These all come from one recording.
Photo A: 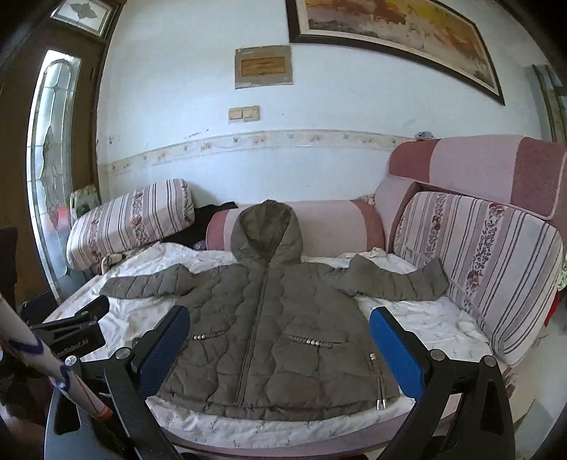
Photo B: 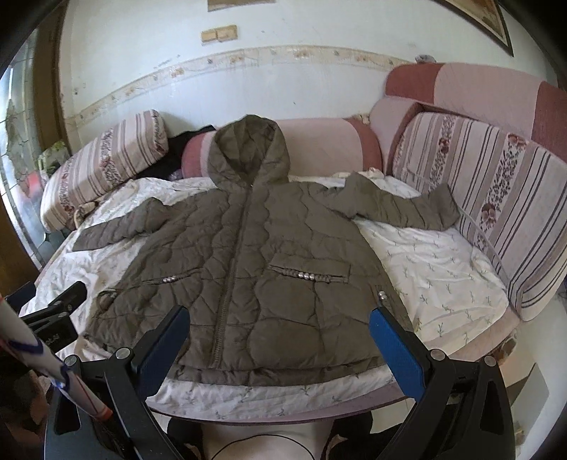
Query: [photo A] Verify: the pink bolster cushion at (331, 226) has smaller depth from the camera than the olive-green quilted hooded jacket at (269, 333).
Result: no
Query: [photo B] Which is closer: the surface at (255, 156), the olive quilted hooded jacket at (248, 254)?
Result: the olive quilted hooded jacket at (248, 254)
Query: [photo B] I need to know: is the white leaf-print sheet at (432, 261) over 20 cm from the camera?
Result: yes
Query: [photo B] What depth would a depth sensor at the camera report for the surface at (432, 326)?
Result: 27.6 cm
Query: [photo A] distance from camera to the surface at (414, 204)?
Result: 78.8 cm
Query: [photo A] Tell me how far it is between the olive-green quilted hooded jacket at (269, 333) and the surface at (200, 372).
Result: 18.4 cm
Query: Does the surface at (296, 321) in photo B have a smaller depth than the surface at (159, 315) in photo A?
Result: yes
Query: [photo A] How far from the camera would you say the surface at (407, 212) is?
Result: 82.7 cm
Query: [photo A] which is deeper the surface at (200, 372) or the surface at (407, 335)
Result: the surface at (200, 372)
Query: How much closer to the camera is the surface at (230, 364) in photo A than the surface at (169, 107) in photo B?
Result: 47.1 cm
